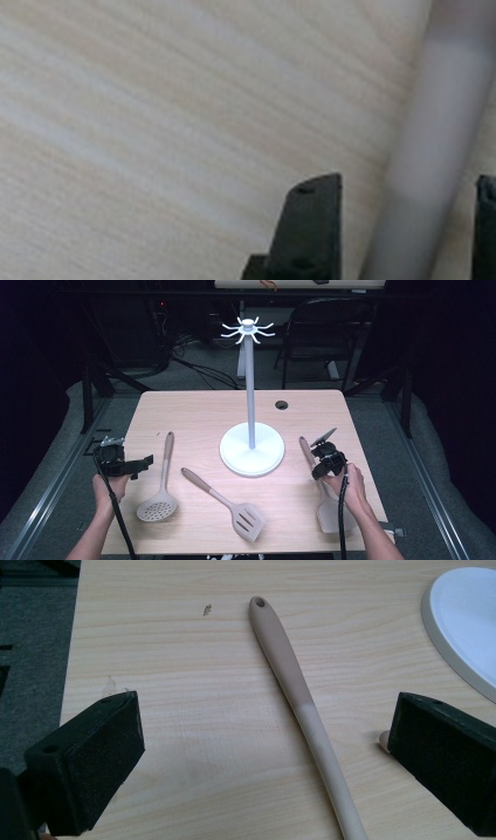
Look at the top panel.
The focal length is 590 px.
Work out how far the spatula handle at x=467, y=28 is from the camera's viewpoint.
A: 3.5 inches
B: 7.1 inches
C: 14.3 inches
A

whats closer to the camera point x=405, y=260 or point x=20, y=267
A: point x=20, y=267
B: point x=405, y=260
B

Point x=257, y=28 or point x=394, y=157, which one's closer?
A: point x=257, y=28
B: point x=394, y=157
B

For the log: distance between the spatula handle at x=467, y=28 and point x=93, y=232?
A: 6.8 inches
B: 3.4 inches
B

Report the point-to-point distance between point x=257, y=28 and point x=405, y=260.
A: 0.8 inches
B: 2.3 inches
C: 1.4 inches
B

